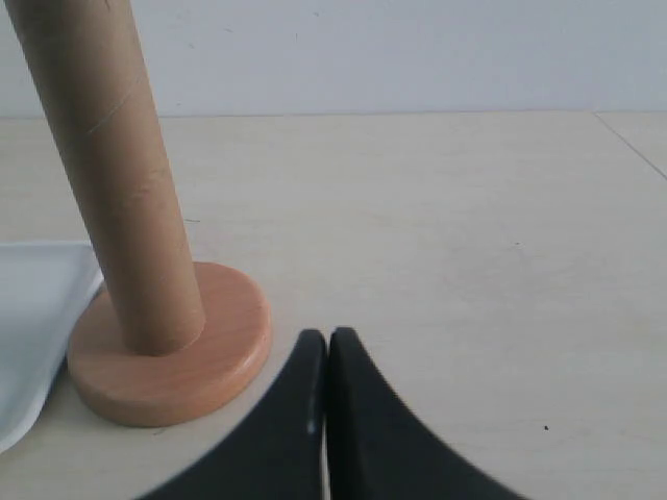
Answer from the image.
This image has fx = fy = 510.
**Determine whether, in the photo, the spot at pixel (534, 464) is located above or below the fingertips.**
below

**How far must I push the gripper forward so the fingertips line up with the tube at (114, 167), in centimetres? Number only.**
13

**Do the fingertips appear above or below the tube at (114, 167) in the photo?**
below

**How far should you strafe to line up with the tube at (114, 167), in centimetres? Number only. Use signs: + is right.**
-10

